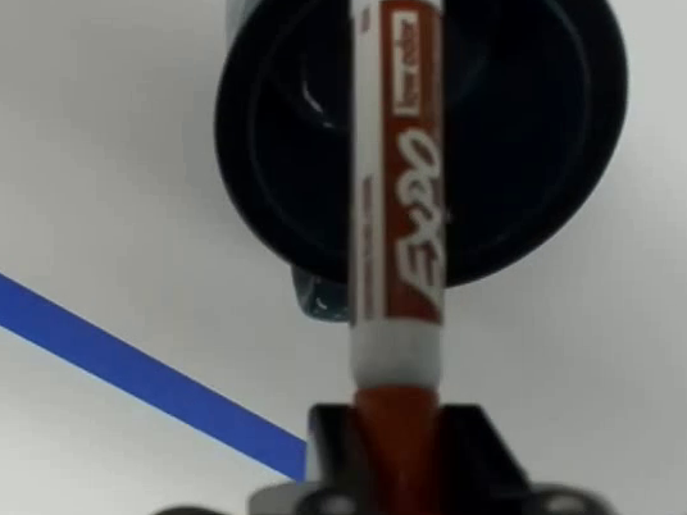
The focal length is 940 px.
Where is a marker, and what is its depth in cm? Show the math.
Position in the image: (399, 208)
Opposite edges: (351, 233), (444, 233)
Size in pixels = 444 - 351 = 93 px
True size ≈ 1.7 cm
Depth = focal length * true size / size in pixels = 940 * 1.7 / 93 = 17.2 cm
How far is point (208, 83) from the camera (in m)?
0.328
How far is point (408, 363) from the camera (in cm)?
16.8
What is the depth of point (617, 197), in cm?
35.9
